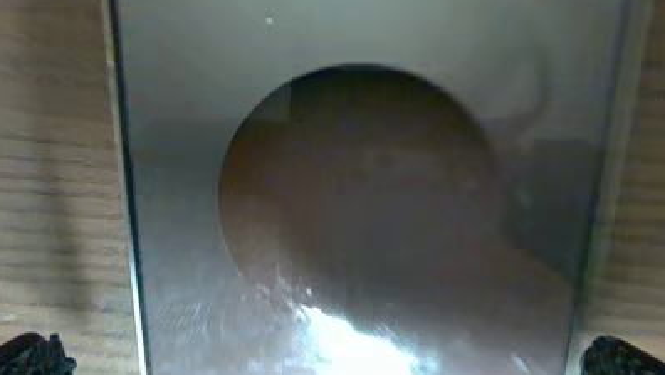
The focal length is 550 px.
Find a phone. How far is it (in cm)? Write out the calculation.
Pixel: (377, 26)
Edges: (123, 174), (615, 174)
Size in the image = 615 - 123 = 492 px
True size ≈ 8.6 cm
Distance = focal length × true size / size in the image = 550 × 8.6 / 492 = 9.6 cm
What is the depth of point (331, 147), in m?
0.094
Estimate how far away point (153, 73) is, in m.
0.091
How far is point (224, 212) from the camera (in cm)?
9.8
